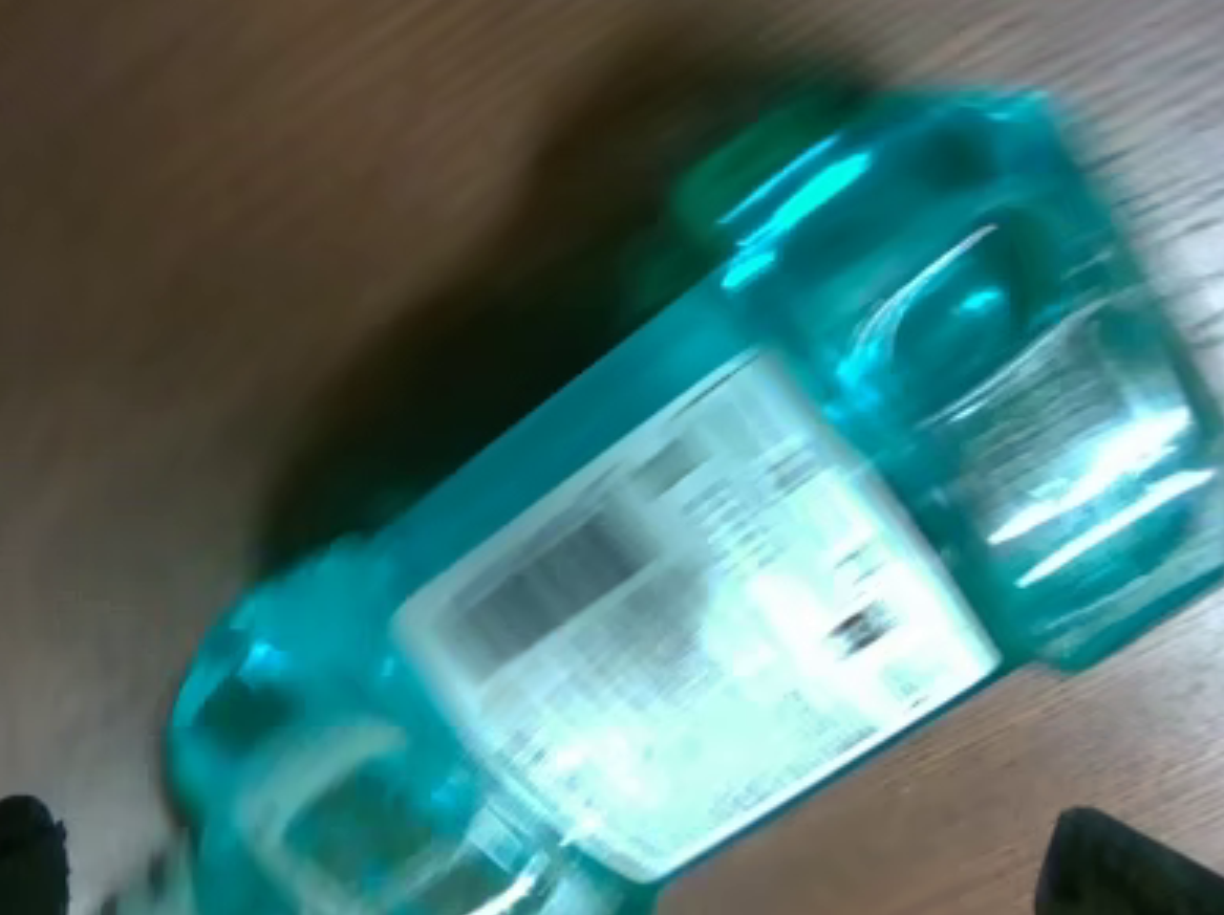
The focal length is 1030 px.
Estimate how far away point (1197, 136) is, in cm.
13.7
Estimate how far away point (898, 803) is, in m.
0.182
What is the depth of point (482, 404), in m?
0.147
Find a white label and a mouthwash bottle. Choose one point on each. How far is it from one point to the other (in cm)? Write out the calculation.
White label: pixel (700, 630), depth ≈ 12.1 cm
Mouthwash bottle: pixel (866, 492), depth ≈ 11.8 cm
Offset across the image ≈ 2.5 cm
Depth offset = 12.1 − 11.8 = 0.3 cm
Straight-line distance = √(offset across the image² + depth offset²) = √(2.5² + 0.3²) = 2.5 cm
